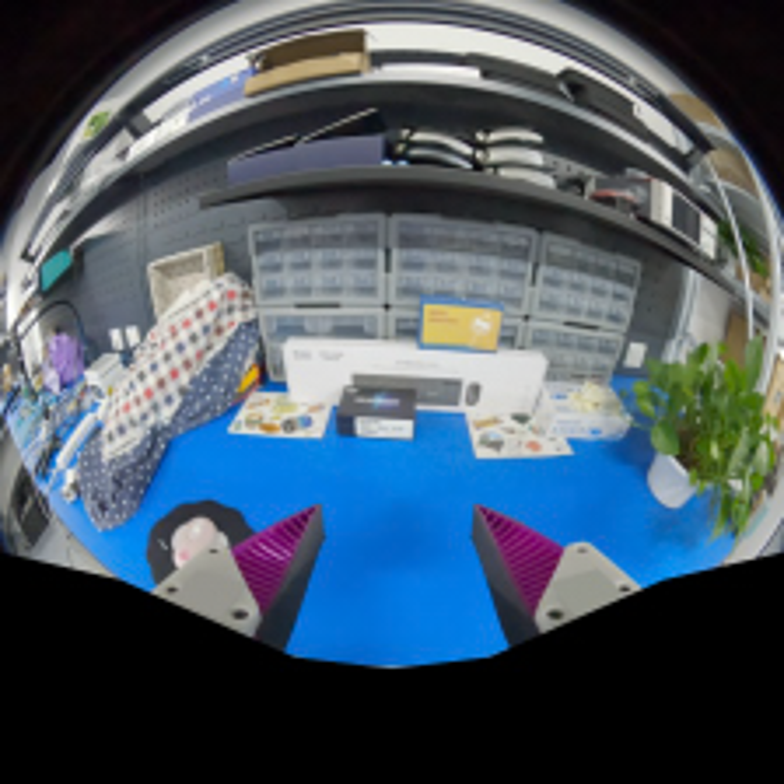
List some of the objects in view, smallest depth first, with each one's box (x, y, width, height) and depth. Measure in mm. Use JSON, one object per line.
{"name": "checkered cloth", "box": [102, 273, 154, 189], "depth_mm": 526}
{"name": "clear plastic drawer cabinet", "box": [532, 234, 108, 98], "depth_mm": 529}
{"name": "clear plastic drawer cabinet", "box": [388, 214, 151, 101], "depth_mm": 534}
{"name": "yellow box", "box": [420, 298, 84, 56], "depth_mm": 541}
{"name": "clear plastic drawer cabinet", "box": [248, 214, 137, 94], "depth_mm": 556}
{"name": "small black box", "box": [336, 385, 80, 56], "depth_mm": 561}
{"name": "sticker sheet", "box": [466, 413, 108, 45], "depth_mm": 582}
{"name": "white keyboard box", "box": [284, 336, 262, 77], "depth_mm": 616}
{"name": "sticker sheet", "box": [228, 392, 101, 46], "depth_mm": 623}
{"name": "clear plastic drawer cabinet", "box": [522, 322, 104, 60], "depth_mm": 625}
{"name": "clear plastic drawer cabinet", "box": [259, 308, 126, 74], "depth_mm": 638}
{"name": "woven storage basket", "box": [147, 245, 77, 73], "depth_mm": 703}

